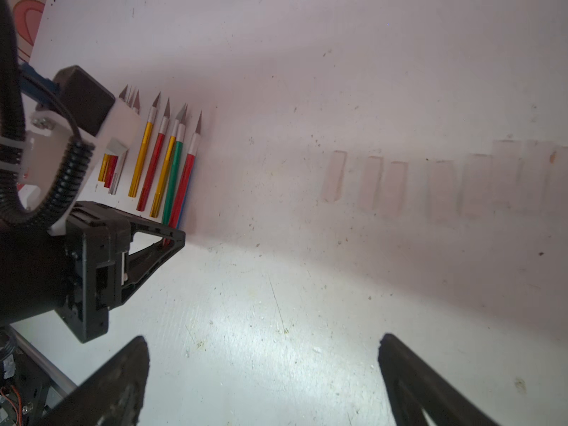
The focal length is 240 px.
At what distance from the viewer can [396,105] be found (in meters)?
0.208

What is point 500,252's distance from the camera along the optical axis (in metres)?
0.173

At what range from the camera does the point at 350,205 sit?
209 millimetres

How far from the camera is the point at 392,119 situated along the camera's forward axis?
20.8 cm

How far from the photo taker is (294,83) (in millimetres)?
243

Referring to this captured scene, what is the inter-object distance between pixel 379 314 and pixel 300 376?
81mm

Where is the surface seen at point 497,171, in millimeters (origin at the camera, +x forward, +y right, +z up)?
(180, 149, 27)

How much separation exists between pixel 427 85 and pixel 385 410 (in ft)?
0.773

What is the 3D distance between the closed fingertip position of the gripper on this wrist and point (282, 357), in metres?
0.131

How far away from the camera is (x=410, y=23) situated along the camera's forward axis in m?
0.215

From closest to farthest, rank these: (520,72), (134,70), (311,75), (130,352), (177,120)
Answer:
(130,352), (520,72), (311,75), (177,120), (134,70)

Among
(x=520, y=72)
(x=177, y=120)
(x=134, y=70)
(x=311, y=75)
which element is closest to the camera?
(x=520, y=72)

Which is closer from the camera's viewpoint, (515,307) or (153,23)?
(515,307)

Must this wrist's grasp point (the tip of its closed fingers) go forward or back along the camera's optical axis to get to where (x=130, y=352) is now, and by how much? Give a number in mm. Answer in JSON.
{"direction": "back", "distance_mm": 21}

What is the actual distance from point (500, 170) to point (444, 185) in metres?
0.033

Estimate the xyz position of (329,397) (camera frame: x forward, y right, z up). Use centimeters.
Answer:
(19.2, 3.5, -13.6)

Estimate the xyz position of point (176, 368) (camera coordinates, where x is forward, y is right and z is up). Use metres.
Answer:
(0.239, -0.112, -0.150)

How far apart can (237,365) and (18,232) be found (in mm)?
188

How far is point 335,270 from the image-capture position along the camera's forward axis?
8.07 inches

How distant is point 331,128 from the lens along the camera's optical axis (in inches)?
8.81

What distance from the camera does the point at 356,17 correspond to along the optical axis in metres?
0.231

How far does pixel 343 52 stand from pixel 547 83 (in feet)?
0.484

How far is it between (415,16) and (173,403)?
408 mm

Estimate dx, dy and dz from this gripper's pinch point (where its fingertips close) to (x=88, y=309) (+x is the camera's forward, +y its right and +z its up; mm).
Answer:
(42, -113, -5)

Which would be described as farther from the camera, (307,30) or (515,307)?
(307,30)

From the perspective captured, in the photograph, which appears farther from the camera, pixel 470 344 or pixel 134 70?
pixel 134 70

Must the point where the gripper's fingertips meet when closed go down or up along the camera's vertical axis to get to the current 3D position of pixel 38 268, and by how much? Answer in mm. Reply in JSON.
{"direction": "up", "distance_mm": 20}
